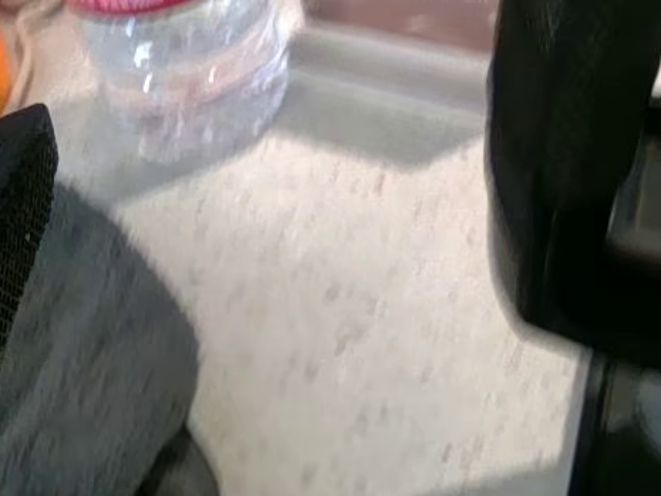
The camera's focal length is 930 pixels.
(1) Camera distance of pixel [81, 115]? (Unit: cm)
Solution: About 33.5 cm
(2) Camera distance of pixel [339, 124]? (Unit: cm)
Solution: About 30.6 cm
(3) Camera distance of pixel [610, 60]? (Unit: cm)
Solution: About 10.8 cm
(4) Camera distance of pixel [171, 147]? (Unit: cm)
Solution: About 30.5 cm
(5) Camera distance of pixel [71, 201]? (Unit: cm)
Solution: About 26.6 cm
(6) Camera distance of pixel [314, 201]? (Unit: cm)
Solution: About 28.7 cm
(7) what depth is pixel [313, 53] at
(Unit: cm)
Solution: About 32.9 cm
